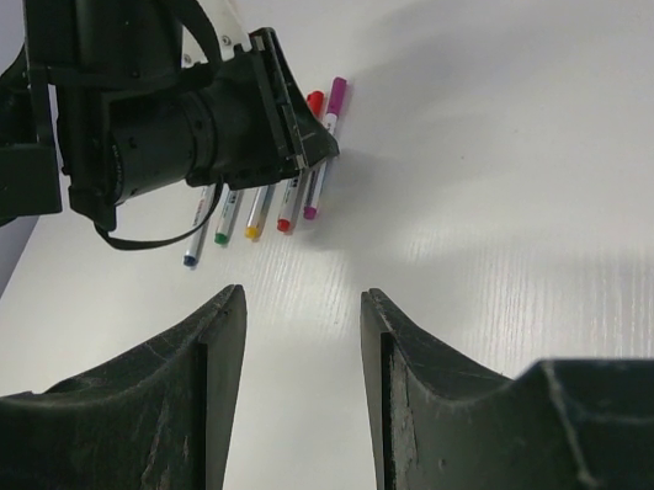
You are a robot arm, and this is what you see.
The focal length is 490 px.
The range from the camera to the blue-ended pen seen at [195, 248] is 457 mm.
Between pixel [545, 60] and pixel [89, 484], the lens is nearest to pixel [89, 484].
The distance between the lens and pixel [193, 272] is 451 mm.
